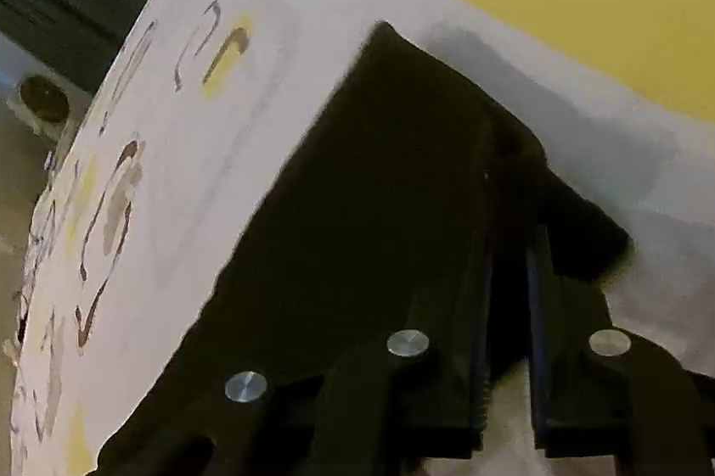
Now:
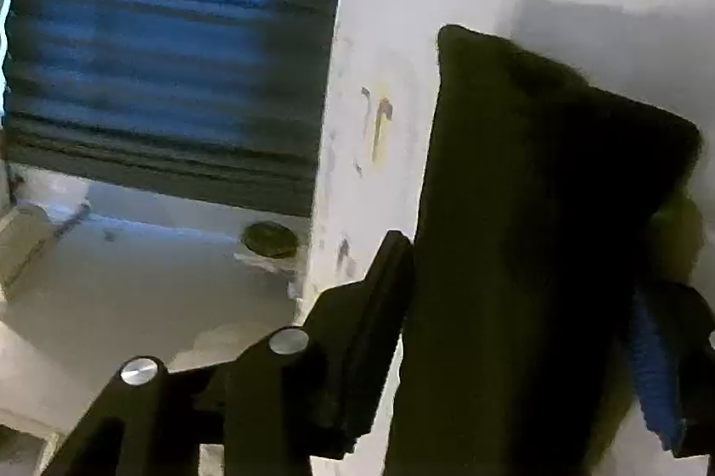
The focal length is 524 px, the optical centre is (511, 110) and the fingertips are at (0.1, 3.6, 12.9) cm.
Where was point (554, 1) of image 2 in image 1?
[503, 58]
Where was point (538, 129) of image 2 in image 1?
[493, 179]
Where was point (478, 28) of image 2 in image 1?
[414, 41]
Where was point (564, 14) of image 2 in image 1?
[511, 76]
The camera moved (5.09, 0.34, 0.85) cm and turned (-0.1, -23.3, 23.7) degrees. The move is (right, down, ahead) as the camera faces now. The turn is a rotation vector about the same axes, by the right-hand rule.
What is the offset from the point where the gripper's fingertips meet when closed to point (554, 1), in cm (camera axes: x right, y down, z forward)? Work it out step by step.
In image 1: (503, 58)
Lens distortion: small
Without the rotation = (503, 58) rotated by (0.1, 23.3, -23.7) degrees = (698, 15)
Disparity in x = 698 − 554 = 144 px
Pixels from centre = 698 − 511 = 187 px
Depth = (focal length × move right − pixels from centre × move ahead) ÷ disparity = (524 × 5.09 − 187 × 0.85) ÷ 144 = (2667.16 − 158.95) ÷ 144 = 2508.21 ÷ 144 = 17.4 cm
Right of the camera = (x − centre x) × depth ÷ focal length = (554 − 511) × 17.4 ÷ 524 = 1.4 cm
Down from the camera = (y − centre y) × depth ÷ focal length = (1 − 110) × 17.4 ÷ 524 = -3.6 cm
From the fingertips = (right, down, depth) − fingertips = (1.4, -3.6, 17.4) − (0.1, 3.6, 12.9) = (1.3, -7.2, 4.5) cm
Between the fingers? no
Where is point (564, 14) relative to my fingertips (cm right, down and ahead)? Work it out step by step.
In image 1: (511, 76)
Lens distortion: small
Without the rotation = (511, 76) rotated by (0.1, 23.3, -23.7) degrees = (714, 29)
Disparity in x = 714 − 564 = 150 px
Pixels from centre = 714 − 511 = 203 px
Depth = (focal length × move right − pixels from centre × move ahead) ÷ disparity = (524 × 5.09 − 203 × 0.85) ÷ 150 = (2667.16 − 172.55) ÷ 150 = 2494.61 ÷ 150 = 16.6 cm
Right of the camera = (x − centre x) × depth ÷ focal length = (564 − 511) × 16.6 ÷ 524 = 1.7 cm
Down from the camera = (y − centre y) × depth ÷ focal length = (14 − 110) × 16.6 ÷ 524 = -3.0 cm
From the fingertips = (right, down, depth) − fingertips = (1.7, -3.0, 16.6) − (0.1, 3.6, 12.9) = (1.6, -6.6, 3.7) cm
Between the fingers? no
